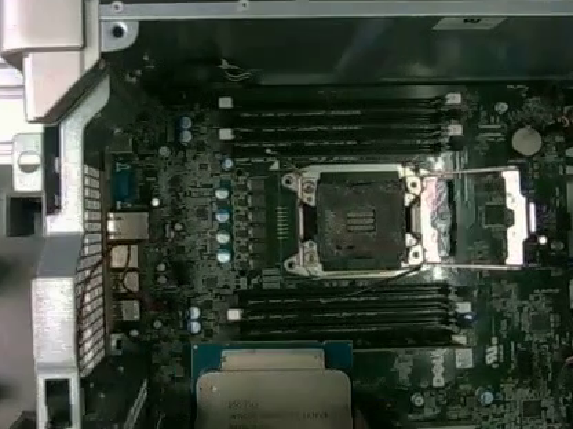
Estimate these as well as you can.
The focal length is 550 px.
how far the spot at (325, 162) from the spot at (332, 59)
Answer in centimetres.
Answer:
about 7.6 centimetres
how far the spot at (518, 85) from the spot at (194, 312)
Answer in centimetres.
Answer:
about 26.7 centimetres
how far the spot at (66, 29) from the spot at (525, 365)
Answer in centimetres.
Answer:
about 35.1 centimetres
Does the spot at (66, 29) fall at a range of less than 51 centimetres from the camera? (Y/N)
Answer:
Y
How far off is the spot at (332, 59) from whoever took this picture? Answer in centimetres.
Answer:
about 31.6 centimetres
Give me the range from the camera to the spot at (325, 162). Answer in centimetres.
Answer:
about 36.9 centimetres
